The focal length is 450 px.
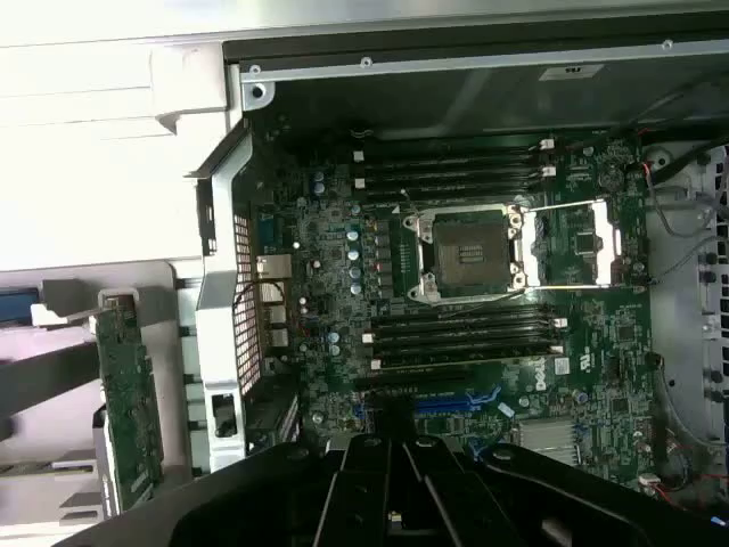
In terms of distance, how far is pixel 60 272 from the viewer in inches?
14.35

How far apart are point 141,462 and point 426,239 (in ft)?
0.876

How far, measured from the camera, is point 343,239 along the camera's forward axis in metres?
0.351

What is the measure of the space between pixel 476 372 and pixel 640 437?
0.146 m

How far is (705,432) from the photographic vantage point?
0.371 metres

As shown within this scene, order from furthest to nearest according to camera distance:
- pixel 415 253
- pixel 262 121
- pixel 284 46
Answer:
pixel 415 253, pixel 262 121, pixel 284 46

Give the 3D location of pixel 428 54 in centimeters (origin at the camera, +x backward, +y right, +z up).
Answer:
(-20.1, 2.9, 10.1)

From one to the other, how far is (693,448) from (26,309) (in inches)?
20.62

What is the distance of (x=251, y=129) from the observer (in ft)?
0.710

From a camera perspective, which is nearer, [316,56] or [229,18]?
[316,56]

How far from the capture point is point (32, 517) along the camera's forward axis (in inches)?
14.42

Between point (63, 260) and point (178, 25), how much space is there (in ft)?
0.704

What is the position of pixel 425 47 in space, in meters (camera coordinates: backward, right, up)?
(-0.200, 0.028, 0.104)

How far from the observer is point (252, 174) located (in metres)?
0.257

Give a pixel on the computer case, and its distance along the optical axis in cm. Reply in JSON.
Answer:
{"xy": [456, 103], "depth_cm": 28.4}

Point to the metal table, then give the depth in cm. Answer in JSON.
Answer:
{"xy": [80, 149], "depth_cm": 36.5}

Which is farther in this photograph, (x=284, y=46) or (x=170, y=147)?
(x=170, y=147)

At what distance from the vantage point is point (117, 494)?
0.961 feet

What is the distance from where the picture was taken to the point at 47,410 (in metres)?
0.364
